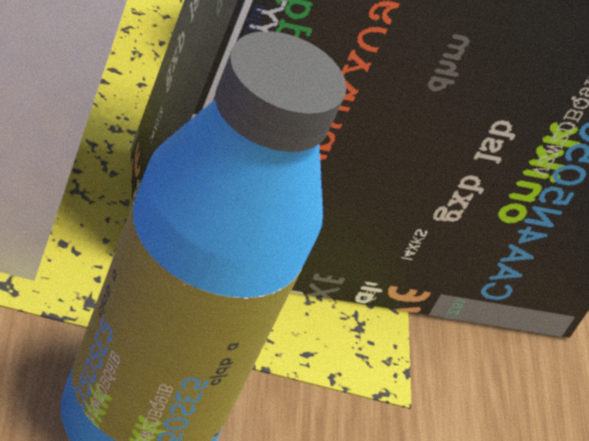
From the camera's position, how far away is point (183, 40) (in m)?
0.504

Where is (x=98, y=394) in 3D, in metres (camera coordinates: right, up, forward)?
(-0.055, -0.049, 0.444)

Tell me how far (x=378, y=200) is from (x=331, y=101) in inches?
5.04

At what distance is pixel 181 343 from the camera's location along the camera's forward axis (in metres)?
0.418

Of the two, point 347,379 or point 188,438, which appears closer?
point 188,438

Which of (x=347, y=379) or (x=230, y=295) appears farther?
(x=347, y=379)

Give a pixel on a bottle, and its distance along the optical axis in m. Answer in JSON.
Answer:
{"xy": [208, 252], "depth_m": 0.396}

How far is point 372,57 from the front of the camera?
0.464m

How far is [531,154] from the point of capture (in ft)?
1.637

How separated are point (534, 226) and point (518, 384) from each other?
5.8 cm

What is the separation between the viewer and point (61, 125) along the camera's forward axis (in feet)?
1.498

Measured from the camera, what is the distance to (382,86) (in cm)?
47.3

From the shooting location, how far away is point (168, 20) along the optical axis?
24.45 inches

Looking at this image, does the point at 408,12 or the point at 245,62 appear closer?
the point at 245,62

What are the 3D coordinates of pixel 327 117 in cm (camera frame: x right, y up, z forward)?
(0.8, 2.5, 38.2)

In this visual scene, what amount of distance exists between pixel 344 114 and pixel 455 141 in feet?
0.125

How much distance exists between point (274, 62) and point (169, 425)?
0.116 m

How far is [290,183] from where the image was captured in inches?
15.44
